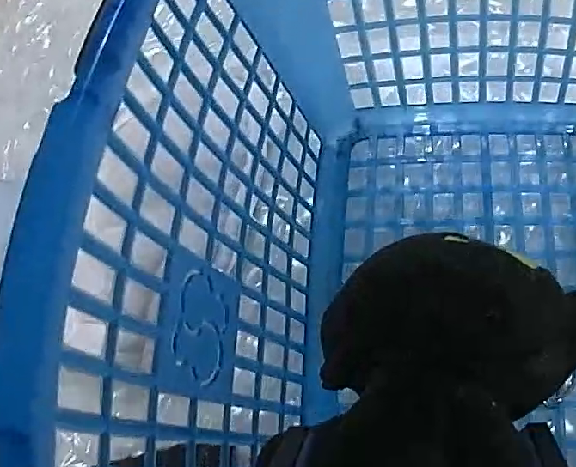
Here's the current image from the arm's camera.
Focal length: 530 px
how about the blue basket at (89, 131), is it farther than 2 inches from the camera
True or false?
true
Depth of the black plush toy at (442, 440) from the viewer? Reply in plain English.
I'd say 3.5 inches.
How far is the surface at (570, 451) from where the picture was taken? Reply in plain English.
Close to 5.7 inches.
The surface at (388, 284) — depth? Reply in plain English.
Somewhere near 3.9 inches.
please estimate depth for the surface at (314, 52)
Reply in plain English.
The depth is 7.0 inches.
Tell me the distance from the camera to the surface at (297, 70). Reply in plain English.
It's roughly 7.1 inches from the lens.
